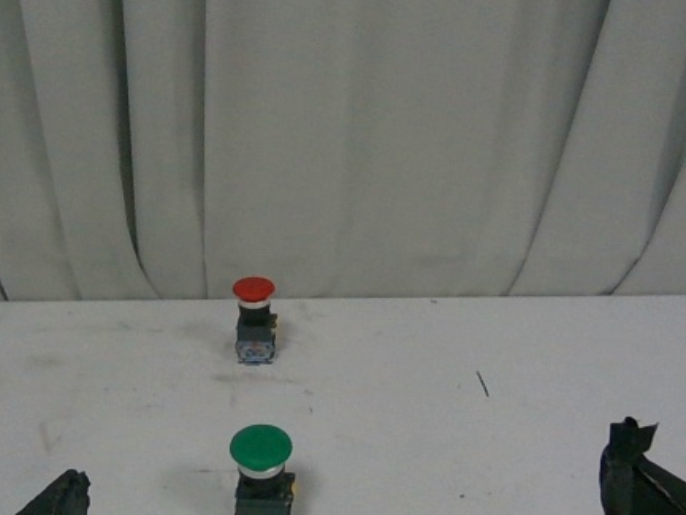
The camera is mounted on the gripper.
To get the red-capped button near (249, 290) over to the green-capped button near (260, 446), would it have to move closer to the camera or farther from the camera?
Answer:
Closer.
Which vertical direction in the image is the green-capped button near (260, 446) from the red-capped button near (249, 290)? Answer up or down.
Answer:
Down.
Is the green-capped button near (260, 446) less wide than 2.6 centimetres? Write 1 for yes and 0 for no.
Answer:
0
